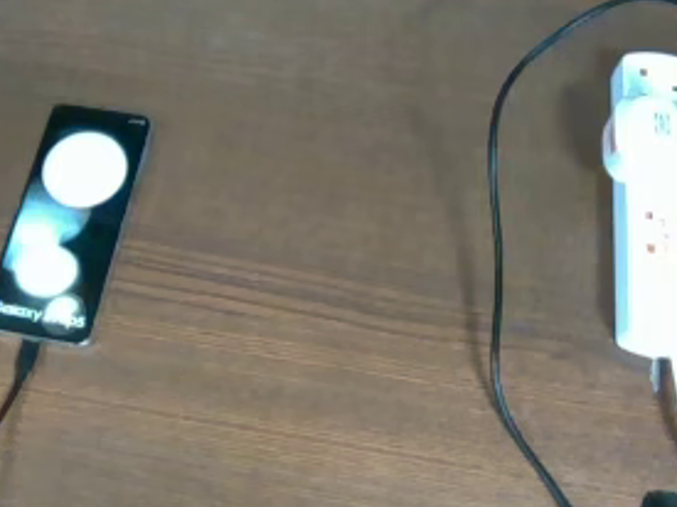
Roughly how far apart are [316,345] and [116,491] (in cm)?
14.3

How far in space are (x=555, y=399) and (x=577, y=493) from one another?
0.174 ft

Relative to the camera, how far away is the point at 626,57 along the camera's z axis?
21.85 inches

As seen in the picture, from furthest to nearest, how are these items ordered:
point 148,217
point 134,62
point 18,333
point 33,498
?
point 134,62 > point 148,217 > point 18,333 > point 33,498

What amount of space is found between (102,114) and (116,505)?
26.0 centimetres

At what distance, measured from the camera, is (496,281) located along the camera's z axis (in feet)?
1.680

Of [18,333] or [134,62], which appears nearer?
[18,333]

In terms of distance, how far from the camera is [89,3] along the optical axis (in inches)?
22.90

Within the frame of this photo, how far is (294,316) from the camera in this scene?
0.493 m

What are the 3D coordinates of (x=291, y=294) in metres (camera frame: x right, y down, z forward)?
(-0.030, 0.025, 0.499)

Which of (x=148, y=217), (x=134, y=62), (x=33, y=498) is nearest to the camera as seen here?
(x=33, y=498)

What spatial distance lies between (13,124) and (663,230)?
42.9 cm

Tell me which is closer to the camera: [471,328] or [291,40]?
[471,328]

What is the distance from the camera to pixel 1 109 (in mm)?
538

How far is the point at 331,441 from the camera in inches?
18.30

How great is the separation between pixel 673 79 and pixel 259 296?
0.309m

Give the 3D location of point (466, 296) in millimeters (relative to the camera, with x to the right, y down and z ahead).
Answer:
(78, 26, 508)

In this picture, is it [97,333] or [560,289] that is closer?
[97,333]

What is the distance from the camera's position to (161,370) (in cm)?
47.3

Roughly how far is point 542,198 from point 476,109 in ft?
0.257

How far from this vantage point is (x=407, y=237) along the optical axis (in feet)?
1.712

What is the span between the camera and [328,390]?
47.7cm

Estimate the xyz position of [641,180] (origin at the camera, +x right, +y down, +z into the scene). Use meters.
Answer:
(0.184, -0.045, 0.513)
